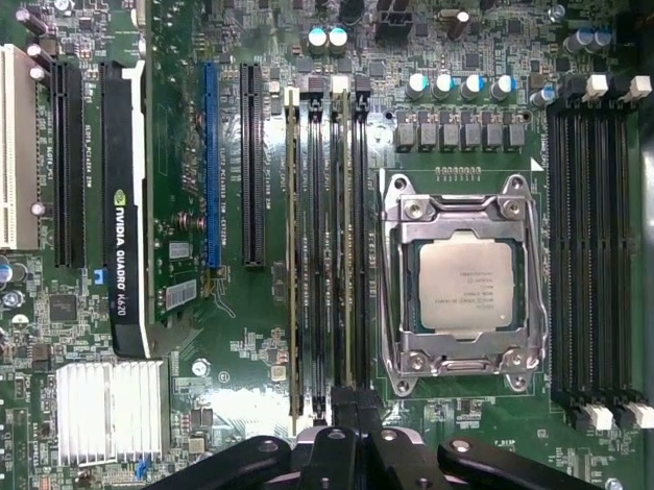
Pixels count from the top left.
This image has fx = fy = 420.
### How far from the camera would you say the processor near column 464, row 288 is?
18.7 cm

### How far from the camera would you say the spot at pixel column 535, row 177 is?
19.6 cm

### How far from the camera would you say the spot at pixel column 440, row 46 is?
19.5 cm

